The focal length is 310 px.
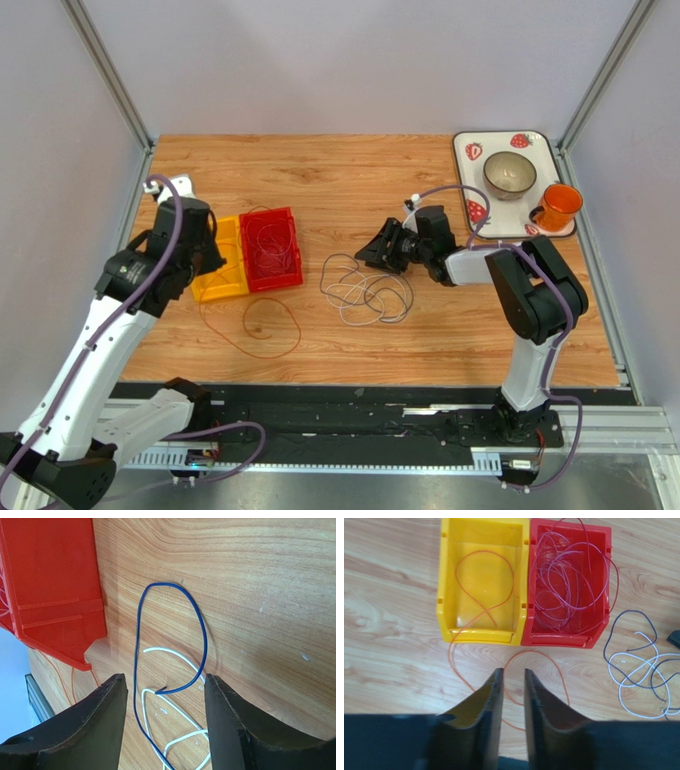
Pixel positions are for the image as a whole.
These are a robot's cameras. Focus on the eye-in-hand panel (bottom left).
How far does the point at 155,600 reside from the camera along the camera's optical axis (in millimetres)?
209

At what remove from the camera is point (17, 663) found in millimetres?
736

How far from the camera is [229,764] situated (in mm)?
85

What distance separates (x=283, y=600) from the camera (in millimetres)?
129

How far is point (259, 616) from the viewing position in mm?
141

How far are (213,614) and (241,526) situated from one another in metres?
0.046

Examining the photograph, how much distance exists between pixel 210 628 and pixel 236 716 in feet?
0.282

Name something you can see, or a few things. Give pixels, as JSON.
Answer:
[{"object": "white cable", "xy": [172, 651]}, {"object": "dark blue cable", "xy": [137, 637]}]

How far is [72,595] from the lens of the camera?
261 millimetres

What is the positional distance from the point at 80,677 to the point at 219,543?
11.33 inches

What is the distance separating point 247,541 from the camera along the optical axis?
0.451 feet

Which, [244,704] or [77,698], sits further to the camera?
[77,698]

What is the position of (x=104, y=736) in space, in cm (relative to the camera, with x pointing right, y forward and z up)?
(-2.0, 9.5, -2.9)

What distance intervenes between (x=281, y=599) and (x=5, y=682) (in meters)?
0.759

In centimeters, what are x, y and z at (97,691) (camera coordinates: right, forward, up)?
(-2.7, 11.5, -1.8)

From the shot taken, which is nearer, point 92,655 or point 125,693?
point 125,693

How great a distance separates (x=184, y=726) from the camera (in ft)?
0.691

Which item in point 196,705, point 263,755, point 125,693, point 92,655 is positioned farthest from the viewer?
point 92,655
